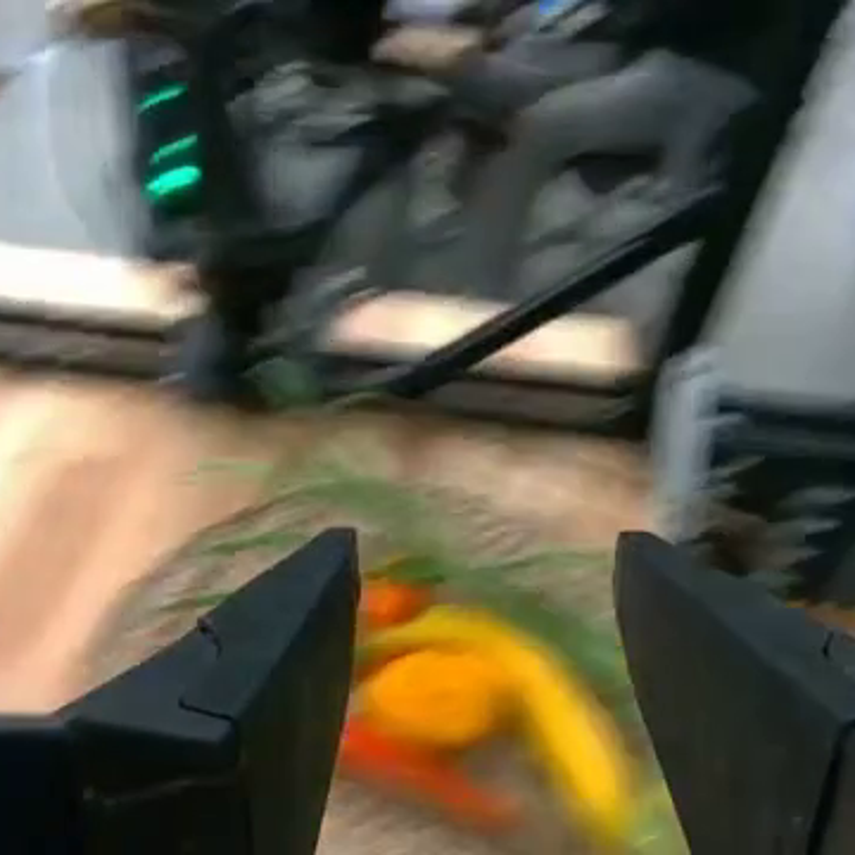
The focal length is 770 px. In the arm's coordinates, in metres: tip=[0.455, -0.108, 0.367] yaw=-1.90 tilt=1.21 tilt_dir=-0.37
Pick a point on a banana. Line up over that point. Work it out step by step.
Banana: pixel (571, 725)
Where the gripper would land: below the picture
Offset right in the picture ≈ 0.102 m
Offset up in the picture ≈ 0.155 m
Picture right, in the arm's axes = (cos(yaw), sin(yaw)) = (cos(-1.90), sin(-1.90)) = (-0.323, -0.946)
Picture up, in the arm's axes = (-sin(yaw), cos(yaw)) = (0.946, -0.323)
Move = offset right × picture right + offset up × picture up = 0.102 × (-0.323, -0.946) + 0.155 × (0.946, -0.323) = (0.114, -0.147) m
New position = tip + move = (0.455, -0.108) + (0.114, -0.147) = (0.569, -0.255) m
Distance to move = √(0.114² + (-0.147)²) = 0.186 m
Lined up before moving (within 0.02 m)? 0.186 ≥ 0.02, so no
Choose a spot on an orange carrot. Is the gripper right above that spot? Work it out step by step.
Orange carrot: pixel (395, 768)
Where the gripper would land: below the picture
Offset right in the picture ≈ 0.003 m
Offset up in the picture ≈ 0.134 m
Picture right, in the arm's axes = (cos(yaw), sin(yaw)) = (cos(-1.90), sin(-1.90)) = (-0.323, -0.946)
Picture up, in the arm's axes = (-sin(yaw), cos(yaw)) = (0.946, -0.323)
Move = offset right × picture right + offset up × picture up = 0.003 × (-0.323, -0.946) + 0.134 × (0.946, -0.323) = (0.126, -0.046) m
New position = tip + move = (0.455, -0.108) + (0.126, -0.046) = (0.581, -0.154) m
Distance to move = √(0.126² + (-0.046)²) = 0.134 m
Lined up (within 0.02 m)? 0.134 ≥ 0.02, so no
